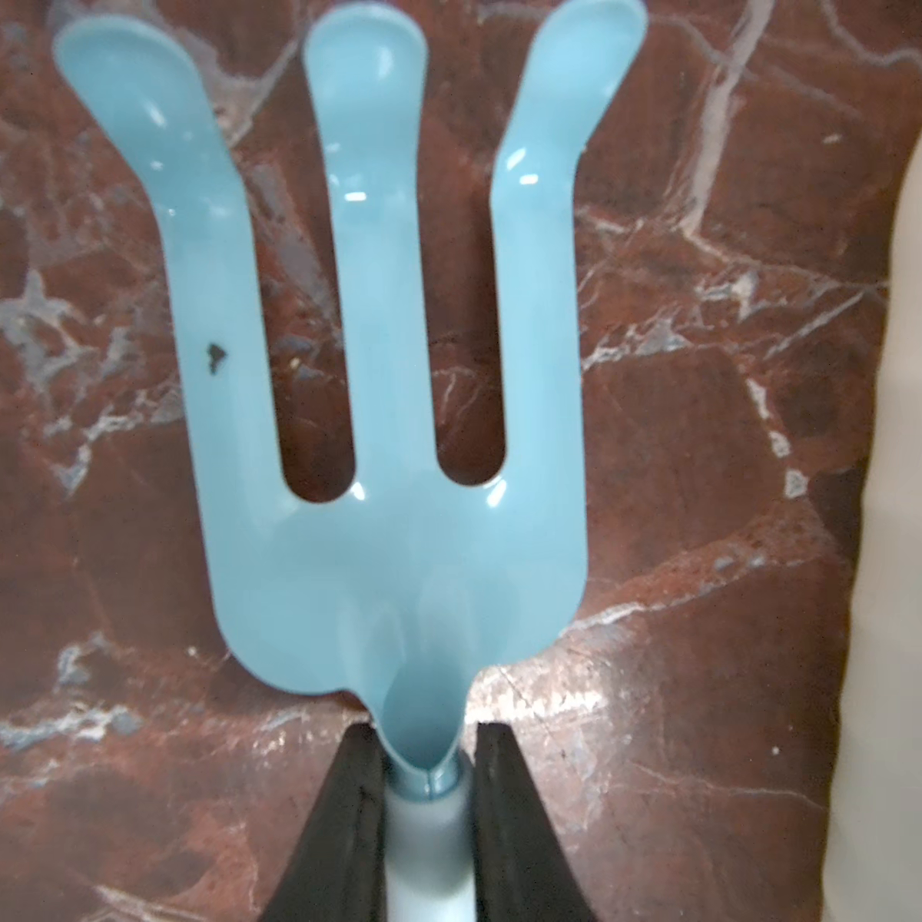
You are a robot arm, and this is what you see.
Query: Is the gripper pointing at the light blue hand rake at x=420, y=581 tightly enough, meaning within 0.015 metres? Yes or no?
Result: No.
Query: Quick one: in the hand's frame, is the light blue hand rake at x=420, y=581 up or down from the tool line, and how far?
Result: Up by 2.9 centimetres.
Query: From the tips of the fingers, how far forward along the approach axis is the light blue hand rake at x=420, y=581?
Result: 1.0 centimetres.
